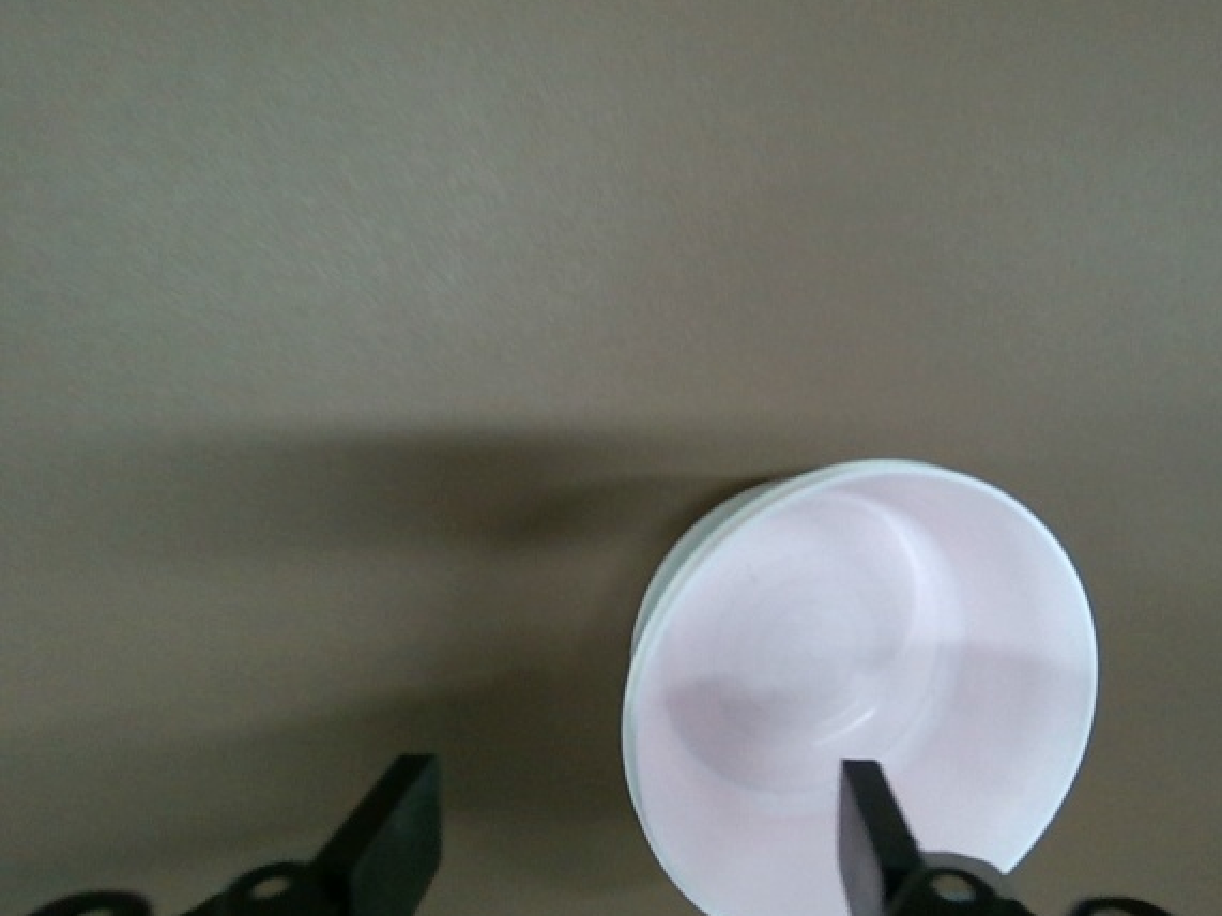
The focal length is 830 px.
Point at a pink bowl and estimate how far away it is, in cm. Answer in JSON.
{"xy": [857, 679], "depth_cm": 24.5}
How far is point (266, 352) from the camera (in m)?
0.20
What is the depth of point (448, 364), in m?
0.21
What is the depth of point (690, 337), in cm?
22.5
